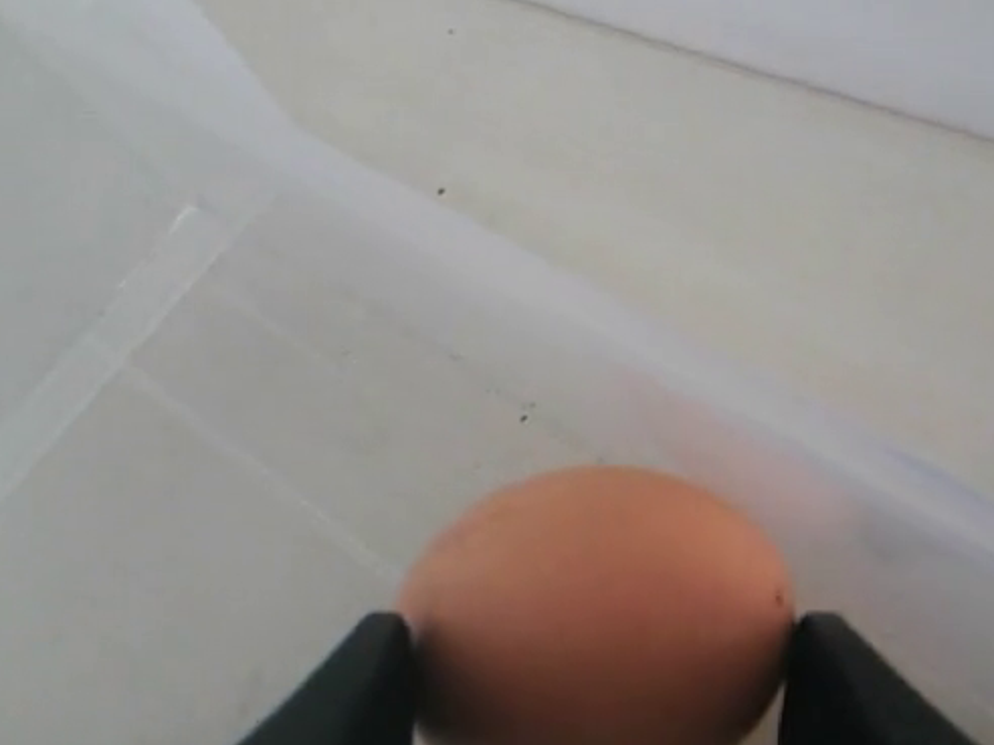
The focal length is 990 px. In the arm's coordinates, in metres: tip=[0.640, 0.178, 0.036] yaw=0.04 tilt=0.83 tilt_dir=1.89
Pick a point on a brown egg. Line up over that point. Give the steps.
Brown egg: at (599, 614)
Going straight down, the gripper lands at: (606, 687)
Gap right in the picture ≈ 0.001 m
Gap up in the picture ≈ 0.007 m
Picture right, in the arm's axes = (cos(yaw), sin(yaw)) = (cos(0.04), sin(0.04)) = (0.999, 0.040)
Picture up, in the arm's axes = (-sin(yaw), cos(yaw)) = (-0.040, 0.999)
Move = gap right × picture right + gap up × picture up = 0.001 × (0.999, 0.040) + 0.007 × (-0.040, 0.999) = (0.001, 0.007) m
Goal = tip + move = (0.640, 0.178) + (0.001, 0.007) = (0.641, 0.185) m
Distance to move = √(0.001² + 0.007²) = 0.007 m
Lined up before moving (within 0.02 m)? 0.007 < 0.02, so yes
